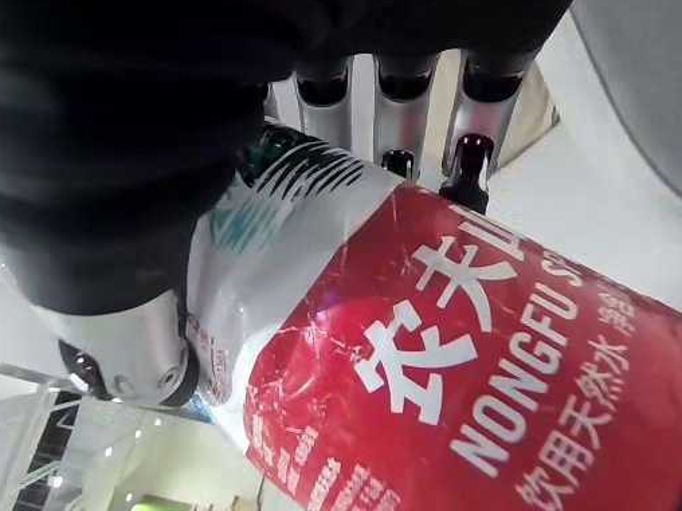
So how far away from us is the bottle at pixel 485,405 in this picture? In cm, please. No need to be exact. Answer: About 6 cm
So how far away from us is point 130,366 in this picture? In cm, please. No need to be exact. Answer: About 7 cm
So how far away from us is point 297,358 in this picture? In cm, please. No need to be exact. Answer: About 7 cm
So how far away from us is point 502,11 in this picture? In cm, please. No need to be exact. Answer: About 7 cm
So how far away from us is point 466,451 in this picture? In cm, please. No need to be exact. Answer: About 6 cm
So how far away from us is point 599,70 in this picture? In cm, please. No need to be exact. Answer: About 41 cm
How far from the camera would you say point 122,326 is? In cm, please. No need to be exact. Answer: About 7 cm
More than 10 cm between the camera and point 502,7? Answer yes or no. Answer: No
